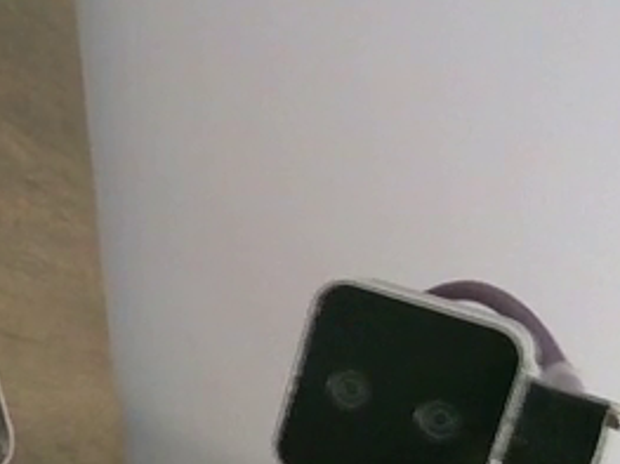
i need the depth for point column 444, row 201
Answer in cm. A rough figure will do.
Approx. 72 cm

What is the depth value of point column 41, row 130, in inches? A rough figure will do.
Approx. 25 in

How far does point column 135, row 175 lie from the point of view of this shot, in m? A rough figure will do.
Approx. 0.76 m

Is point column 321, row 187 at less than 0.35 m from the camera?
No

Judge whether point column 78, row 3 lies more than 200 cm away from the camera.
No

